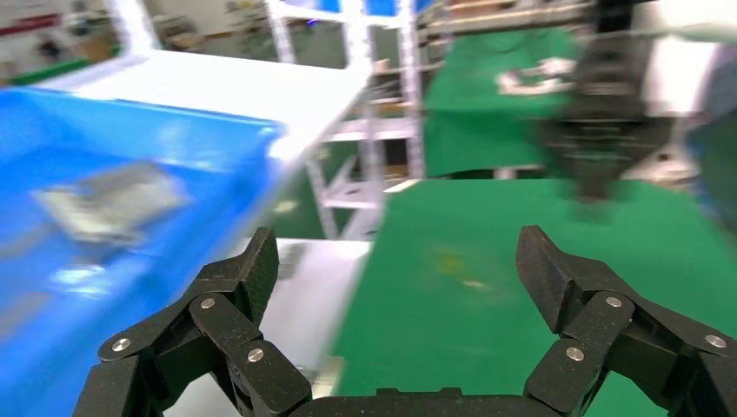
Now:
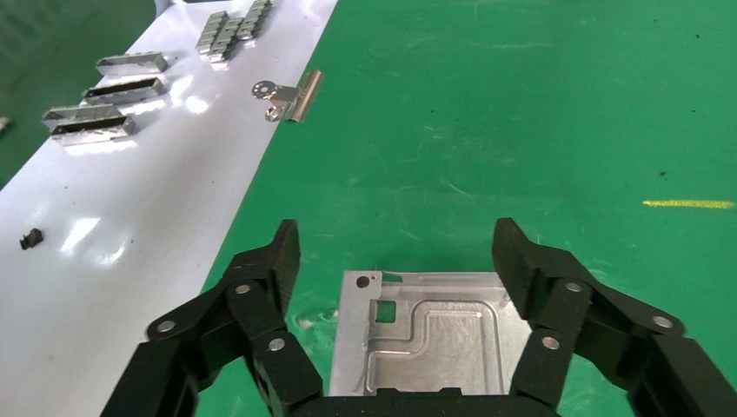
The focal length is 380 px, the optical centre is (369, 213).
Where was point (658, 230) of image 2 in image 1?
out of view
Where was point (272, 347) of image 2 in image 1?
on the gripper
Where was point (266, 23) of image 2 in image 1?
[296, 265]
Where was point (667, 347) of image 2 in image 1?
on the gripper
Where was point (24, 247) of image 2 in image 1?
out of view
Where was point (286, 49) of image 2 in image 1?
[309, 294]
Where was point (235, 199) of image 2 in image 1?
out of view
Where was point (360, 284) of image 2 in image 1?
out of view
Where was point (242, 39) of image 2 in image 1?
[275, 279]
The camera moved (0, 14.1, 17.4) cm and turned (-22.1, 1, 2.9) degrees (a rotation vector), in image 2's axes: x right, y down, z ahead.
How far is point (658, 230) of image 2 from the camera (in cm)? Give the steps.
Same point in image 1: out of view, so can't triangulate
Depth ≈ 25.5 cm
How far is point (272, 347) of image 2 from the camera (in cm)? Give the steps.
Same point in image 1: it moves with the camera, so can't triangulate
Depth ≈ 9.2 cm
